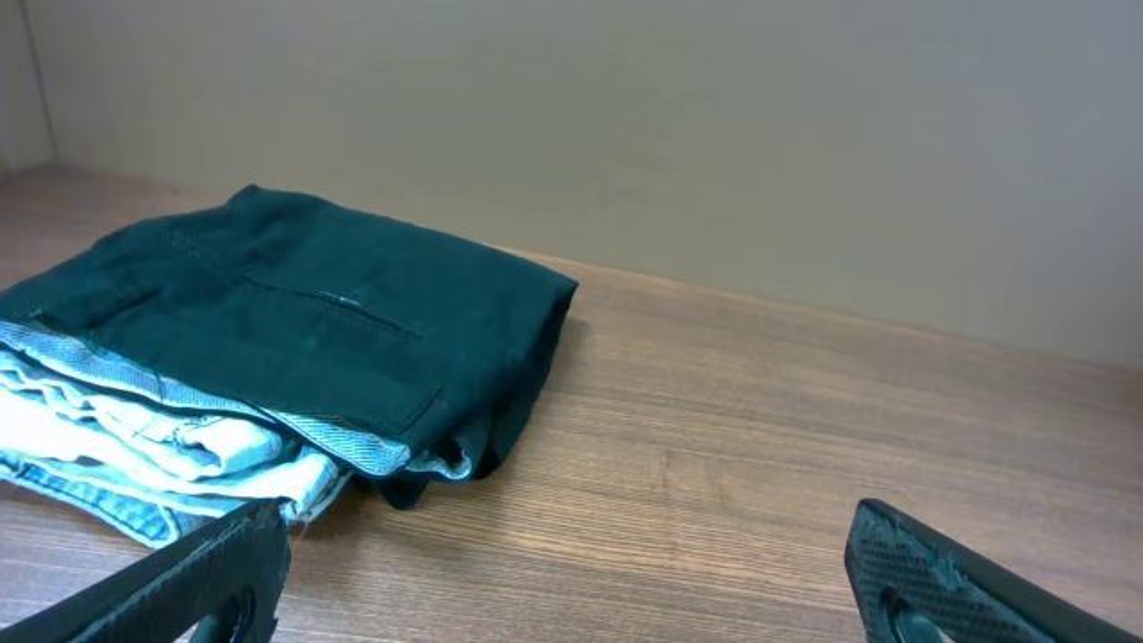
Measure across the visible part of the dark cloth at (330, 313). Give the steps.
True size ≈ 28.0 cm
Edges: (99, 241), (544, 381)
Size in the image = √((544 − 99)² + (381 − 241)²) = 467 px
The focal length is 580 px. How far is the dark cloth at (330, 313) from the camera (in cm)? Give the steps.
Distance = focal length × true size / size in the image = 580 × 28.0 / 467 = 34.8 cm
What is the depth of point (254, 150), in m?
0.59
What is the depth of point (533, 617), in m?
0.27
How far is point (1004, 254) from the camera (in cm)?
59.7
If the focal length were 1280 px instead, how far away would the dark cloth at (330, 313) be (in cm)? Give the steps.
Distance = focal length × true size / size in the image = 1280 × 28.0 / 467 = 76.7 cm
